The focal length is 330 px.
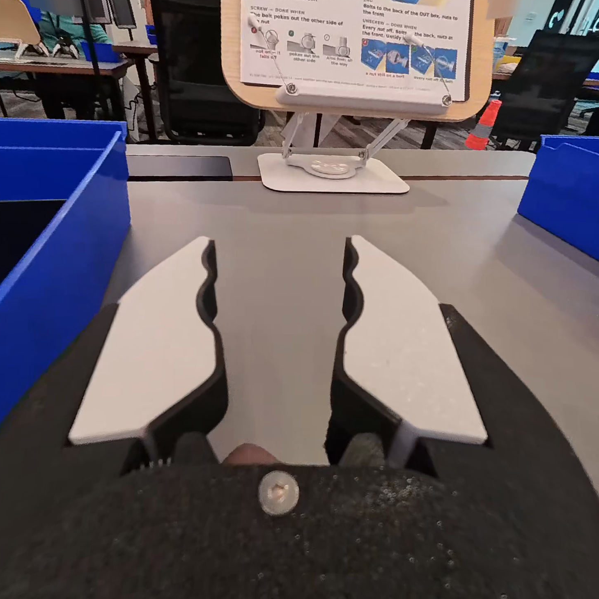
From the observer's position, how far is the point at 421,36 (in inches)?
14.90

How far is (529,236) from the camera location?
0.420m

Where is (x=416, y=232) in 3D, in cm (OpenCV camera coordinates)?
(13.8, -8.4, 39.6)

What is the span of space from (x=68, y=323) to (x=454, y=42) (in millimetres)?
508

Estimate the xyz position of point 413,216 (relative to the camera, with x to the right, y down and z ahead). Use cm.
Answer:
(14.8, -11.3, 43.2)

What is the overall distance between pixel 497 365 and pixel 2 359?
154 millimetres

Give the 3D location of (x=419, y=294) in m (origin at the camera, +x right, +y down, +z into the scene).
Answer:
(0.034, -0.002, 0.097)

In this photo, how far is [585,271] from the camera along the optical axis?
367 millimetres

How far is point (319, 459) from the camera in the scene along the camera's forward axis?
0.617 ft

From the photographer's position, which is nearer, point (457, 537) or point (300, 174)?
point (457, 537)

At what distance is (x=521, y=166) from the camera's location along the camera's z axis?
2.146ft

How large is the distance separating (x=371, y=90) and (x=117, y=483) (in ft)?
1.465

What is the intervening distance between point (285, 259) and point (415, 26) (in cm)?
33.5

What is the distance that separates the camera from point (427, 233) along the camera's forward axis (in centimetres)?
39.9

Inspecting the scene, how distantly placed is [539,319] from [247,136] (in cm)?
174.4

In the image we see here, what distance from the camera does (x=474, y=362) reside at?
0.079 metres

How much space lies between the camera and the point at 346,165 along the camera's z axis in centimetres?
52.4

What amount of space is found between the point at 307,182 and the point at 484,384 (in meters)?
0.449

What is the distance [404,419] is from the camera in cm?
6.7
